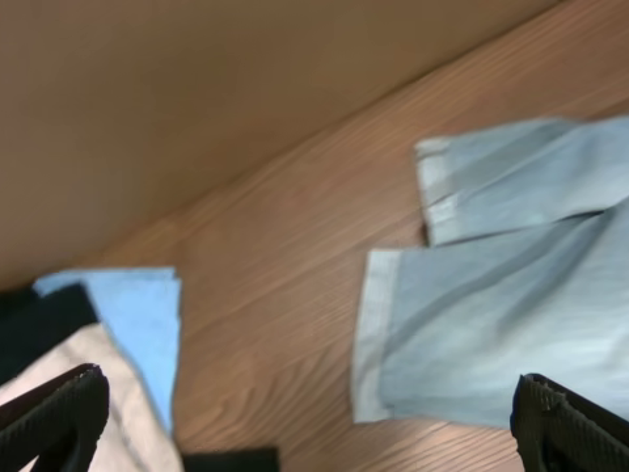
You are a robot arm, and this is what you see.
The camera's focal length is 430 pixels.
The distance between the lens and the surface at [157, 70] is 14.0 inches.
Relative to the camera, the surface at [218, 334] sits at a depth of 19.8 inches.
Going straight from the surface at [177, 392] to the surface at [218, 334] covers 3.1 inches.
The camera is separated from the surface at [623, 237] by 18.4 inches.
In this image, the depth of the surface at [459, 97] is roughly 21.9 inches.
